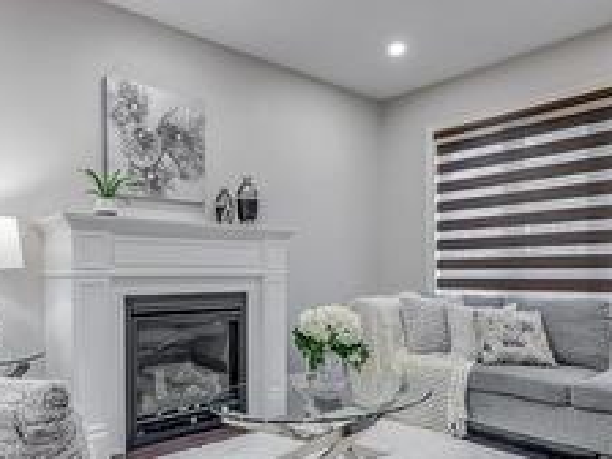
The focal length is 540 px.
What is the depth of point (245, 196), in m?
4.03
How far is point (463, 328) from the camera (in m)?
3.51
